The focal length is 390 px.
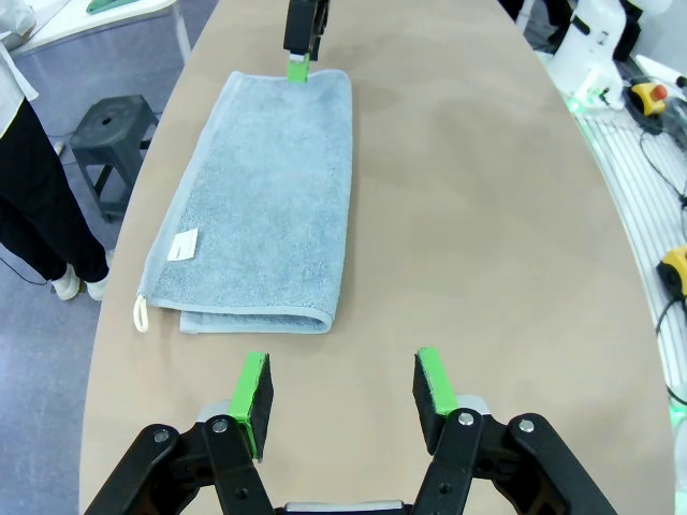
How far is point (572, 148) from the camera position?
0.460m

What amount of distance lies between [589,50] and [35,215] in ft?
4.415

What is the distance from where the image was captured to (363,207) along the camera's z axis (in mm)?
396

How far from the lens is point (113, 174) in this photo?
1.474 meters

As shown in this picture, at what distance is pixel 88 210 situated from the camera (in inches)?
56.97

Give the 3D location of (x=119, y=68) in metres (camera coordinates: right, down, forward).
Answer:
(-1.399, -1.235, 1.943)

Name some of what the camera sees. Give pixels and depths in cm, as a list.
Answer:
- stool [107,123]: 111.4 cm
- towel [264,199]: 39.7 cm

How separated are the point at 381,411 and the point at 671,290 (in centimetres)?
58.1

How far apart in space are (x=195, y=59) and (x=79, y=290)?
1.182 meters

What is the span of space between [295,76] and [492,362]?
376mm

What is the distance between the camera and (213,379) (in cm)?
31.0

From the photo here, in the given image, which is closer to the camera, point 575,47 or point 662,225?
point 662,225

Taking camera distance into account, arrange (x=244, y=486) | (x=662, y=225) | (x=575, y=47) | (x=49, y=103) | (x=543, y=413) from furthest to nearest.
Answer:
1. (x=49, y=103)
2. (x=575, y=47)
3. (x=662, y=225)
4. (x=543, y=413)
5. (x=244, y=486)

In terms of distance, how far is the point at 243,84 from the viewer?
1.611 ft

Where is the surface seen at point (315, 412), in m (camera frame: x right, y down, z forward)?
(-0.022, 0.120, 0.300)

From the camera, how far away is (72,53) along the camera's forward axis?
209.3cm

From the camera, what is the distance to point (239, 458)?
84 millimetres

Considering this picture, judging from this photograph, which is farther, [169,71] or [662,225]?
[169,71]
